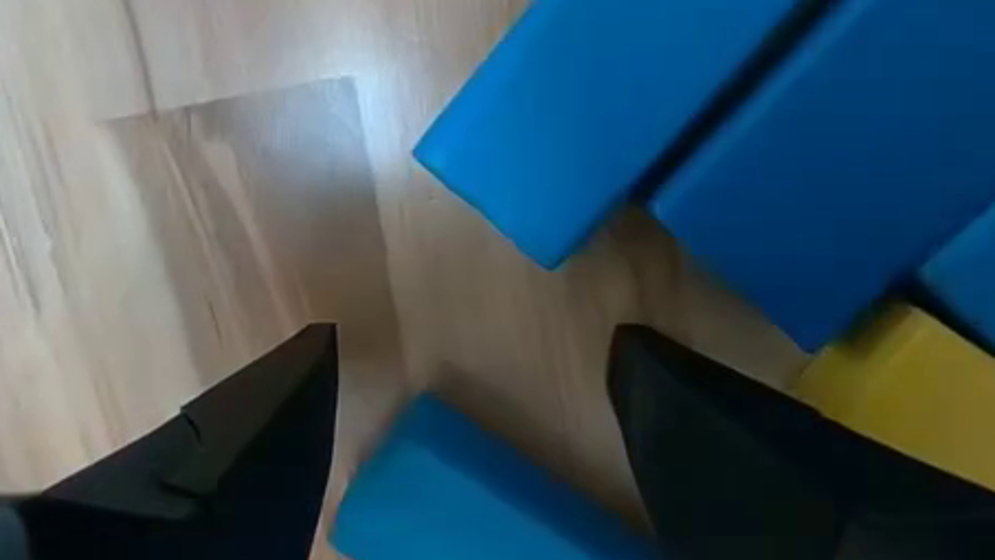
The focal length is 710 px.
Measured at the fingertips, my distance to the long blue block at (949, 71) is 69 mm.
The gap from the gripper tips to the yellow block at (906, 383) is around 54 mm.
